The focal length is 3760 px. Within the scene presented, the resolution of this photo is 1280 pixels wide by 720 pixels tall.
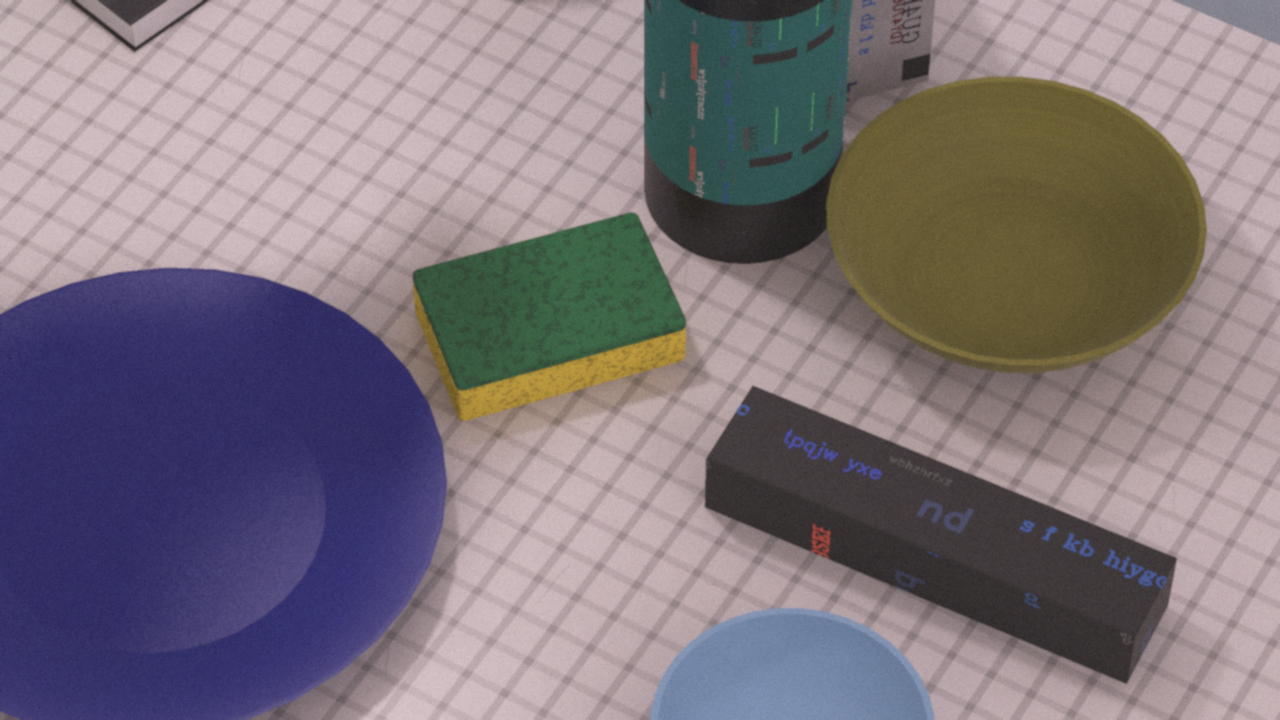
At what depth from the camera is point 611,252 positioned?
162.6 cm

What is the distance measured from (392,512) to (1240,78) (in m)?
0.457

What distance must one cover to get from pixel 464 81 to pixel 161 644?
33.4cm

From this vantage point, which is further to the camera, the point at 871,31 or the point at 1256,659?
the point at 871,31

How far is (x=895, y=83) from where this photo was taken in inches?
67.66

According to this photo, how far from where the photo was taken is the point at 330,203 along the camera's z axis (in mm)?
1680

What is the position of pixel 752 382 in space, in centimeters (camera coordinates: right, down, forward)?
(4.8, 1.0, 161.7)

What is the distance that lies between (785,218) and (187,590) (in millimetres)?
309

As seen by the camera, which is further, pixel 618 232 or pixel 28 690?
pixel 618 232

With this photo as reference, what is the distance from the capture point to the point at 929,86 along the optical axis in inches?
67.86

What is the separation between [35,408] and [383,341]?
0.152 m

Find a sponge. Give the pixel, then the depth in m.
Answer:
(549,315), 1.604 m

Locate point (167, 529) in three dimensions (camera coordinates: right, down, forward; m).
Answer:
(-0.197, 0.071, 1.564)

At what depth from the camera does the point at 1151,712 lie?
1.513 metres

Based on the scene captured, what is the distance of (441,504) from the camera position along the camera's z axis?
5.092 feet

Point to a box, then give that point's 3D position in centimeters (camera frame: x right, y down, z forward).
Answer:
[939,533], at (12.1, 7.0, 152.4)

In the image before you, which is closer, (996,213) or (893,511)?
(893,511)

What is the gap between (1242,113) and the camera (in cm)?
171.3

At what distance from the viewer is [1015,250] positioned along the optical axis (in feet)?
5.438
